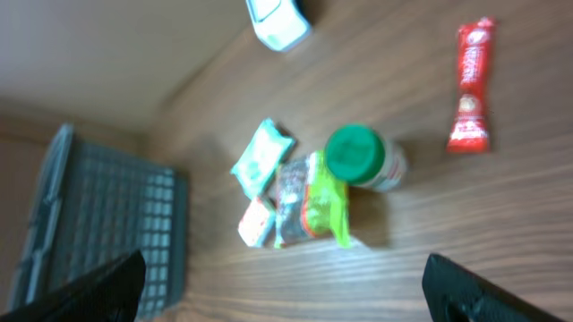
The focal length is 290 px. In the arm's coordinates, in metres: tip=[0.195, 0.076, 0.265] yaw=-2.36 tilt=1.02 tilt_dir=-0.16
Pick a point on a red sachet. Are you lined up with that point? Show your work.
Red sachet: pixel (468, 141)
Going straight down, the gripper lands at: (479, 262)
Offset right in the picture ≈ 0.016 m (measured parallel to the ground, though from here the point appears left of the landing spot)
Offset up in the picture ≈ 0.120 m
Picture right, in the arm's axes = (cos(yaw), sin(yaw)) = (cos(-2.36), sin(-2.36)) = (-0.710, -0.704)
Picture up, in the arm's axes = (-sin(yaw), cos(yaw)) = (0.704, -0.710)
Move = offset right × picture right + offset up × picture up = 0.016 × (-0.710, -0.704) + 0.120 × (0.704, -0.710) = (0.073, -0.096) m
Goal = tip + move = (0.195, 0.076) + (0.073, -0.096) = (0.268, -0.020) m
Length of the move = √(0.073² + (-0.096)²) = 0.121 m
Lined up (within 0.02 m)? 0.121 ≥ 0.02, so no
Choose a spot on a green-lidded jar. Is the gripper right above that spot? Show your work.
Green-lidded jar: pixel (367, 162)
Going straight down, the gripper lands at: (479, 262)
Offset right in the picture ≈ -0.065 m
Offset up in the picture ≈ 0.098 m
Picture right, in the arm's axes = (cos(yaw), sin(yaw)) = (cos(-2.36), sin(-2.36)) = (-0.710, -0.704)
Picture up, in the arm's axes = (-sin(yaw), cos(yaw)) = (0.704, -0.710)
Move = offset right × picture right + offset up × picture up = -0.065 × (-0.710, -0.704) + 0.098 × (0.704, -0.710) = (0.115, -0.024) m
Goal = tip + move = (0.195, 0.076) + (0.115, -0.024) = (0.310, 0.052) m
Length of the move = √(0.115² + (-0.024)²) = 0.117 m
Lined up (within 0.02 m)? 0.117 ≥ 0.02, so no
